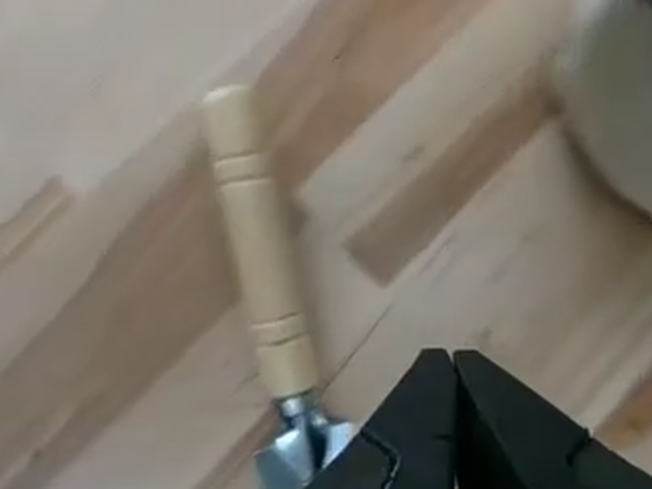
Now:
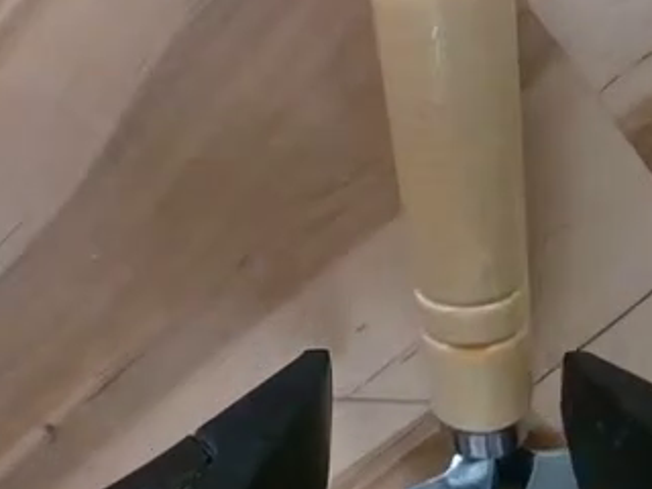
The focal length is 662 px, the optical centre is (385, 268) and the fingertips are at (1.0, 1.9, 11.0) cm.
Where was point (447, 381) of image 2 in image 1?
[270, 367]
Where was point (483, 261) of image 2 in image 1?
[280, 297]
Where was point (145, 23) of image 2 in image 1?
[109, 220]
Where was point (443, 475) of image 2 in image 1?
[278, 439]
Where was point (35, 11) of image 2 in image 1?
[54, 219]
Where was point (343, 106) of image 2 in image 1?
[203, 254]
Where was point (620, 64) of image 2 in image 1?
[338, 217]
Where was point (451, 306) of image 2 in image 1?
[266, 323]
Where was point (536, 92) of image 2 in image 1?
[297, 240]
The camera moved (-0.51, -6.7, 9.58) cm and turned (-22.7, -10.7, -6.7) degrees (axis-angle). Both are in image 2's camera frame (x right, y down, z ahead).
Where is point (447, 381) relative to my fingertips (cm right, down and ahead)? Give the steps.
Match in image 1: (270, 367)
Lens distortion: small
Without the rotation = (270, 367) rotated by (22.7, 10.7, 6.7) degrees = (400, 94)
Parallax in y = 94 - 381 = -287 px
Pixels from centre = 94 - 268 = -174 px
Depth = (focal length * move down - pixels from centre * move ahead) / parallax = (662 * (-6.7) - (-174) * 9.58) / (-287) = (-4435.4 - (-1666.92)) / (-287) = -2768.48 / (-287) = 9.6 cm
Right of the camera = (x - centre x) * depth / focal length = (447 - 385) * 9.6 / 662 = 0.9 cm
Down from the camera = (y - centre y) * depth / focal length = (381 - 268) * 9.6 / 662 = 1.6 cm
Offset = (right, down, depth) - fingertips = (0.9, 1.6, 9.6) - (1.0, 1.9, 11.0) = (-0.1, -0.3, -1.4) cm
If I closed now, would that point be between the fingertips? yes
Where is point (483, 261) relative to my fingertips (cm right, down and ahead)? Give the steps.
Match in image 1: (280, 297)
Lens distortion: small
Without the rotation = (280, 297) rotated by (22.7, 10.7, 6.7) degrees = (416, 20)
Parallax in y = 20 - 261 = -241 px
Pixels from centre = 20 - 268 = -248 px
Depth = (focal length * move down - pixels from centre * move ahead) / parallax = (662 * (-6.7) - (-248) * 9.58) / (-241) = (-4435.4 - (-2375.84)) / (-241) = -2059.56 / (-241) = 8.5 cm
Right of the camera = (x - centre x) * depth / focal length = (483 - 385) * 8.5 / 662 = 1.3 cm
Down from the camera = (y - centre y) * depth / focal length = (261 - 268) * 8.5 / 662 = -0.1 cm
Offset = (right, down, depth) - fingertips = (1.3, -0.1, 8.5) - (1.0, 1.9, 11.0) = (0.3, -2.0, -2.5) cm
If I closed now, would that point be between the fingertips? no
